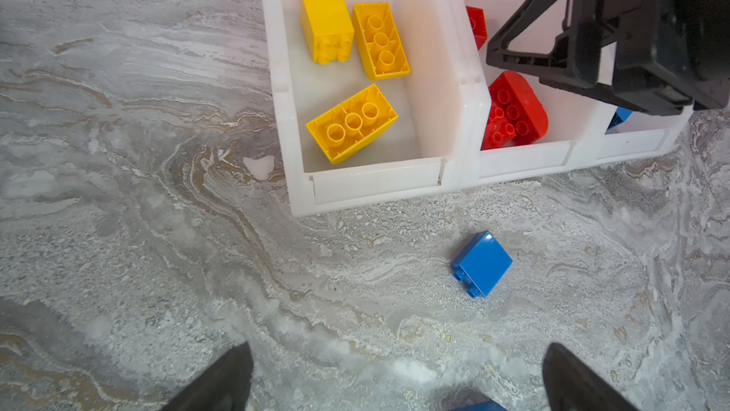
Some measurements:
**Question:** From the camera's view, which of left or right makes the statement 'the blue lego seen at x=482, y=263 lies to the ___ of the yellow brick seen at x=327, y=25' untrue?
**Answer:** left

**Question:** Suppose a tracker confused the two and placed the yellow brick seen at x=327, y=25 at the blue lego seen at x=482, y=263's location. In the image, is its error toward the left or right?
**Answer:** right

